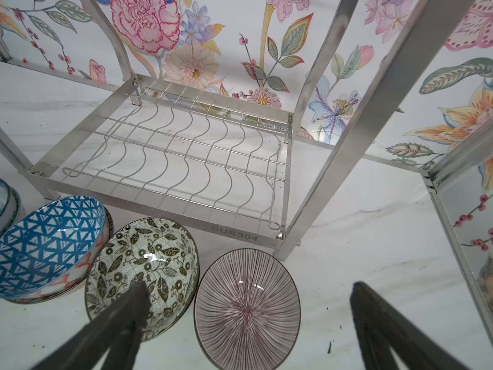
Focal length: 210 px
Does dragging the leaf-patterned bowl at (149,252) rightward take it away from the middle of the image?
(A) yes
(B) no
Answer: (B) no
Dragging the leaf-patterned bowl at (149,252) to the left in the image: away from the centre or toward the centre?
(A) away from the centre
(B) toward the centre
Answer: (A) away from the centre
